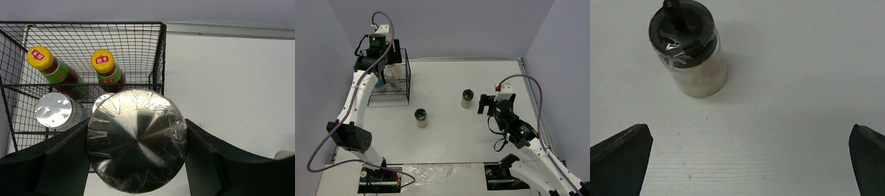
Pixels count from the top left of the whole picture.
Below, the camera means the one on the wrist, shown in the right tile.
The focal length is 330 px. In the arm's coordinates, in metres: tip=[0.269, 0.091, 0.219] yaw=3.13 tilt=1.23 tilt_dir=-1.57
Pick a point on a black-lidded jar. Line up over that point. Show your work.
Black-lidded jar: at (685, 52)
Spot straight below the gripper: (759, 180)
Gap right in the picture ≈ -0.062 m
Gap up in the picture ≈ 0.099 m
Picture right, in the arm's axes = (cos(yaw), sin(yaw)) = (cos(3.13), sin(3.13)) = (-1.000, 0.012)
Picture up, in the arm's axes = (-sin(yaw), cos(yaw)) = (-0.012, -1.000)
Move = gap right × picture right + gap up × picture up = -0.062 × (-1.000, 0.012) + 0.099 × (-0.012, -1.000) = (0.061, -0.100) m
Target = tip + move = (0.269, 0.091) + (0.061, -0.100) = (0.330, -0.009) m
Length of the move = √(0.061² + (-0.100)²) = 0.117 m
Lined up before the move (within 0.02 m)? 0.117 ≥ 0.02, so no
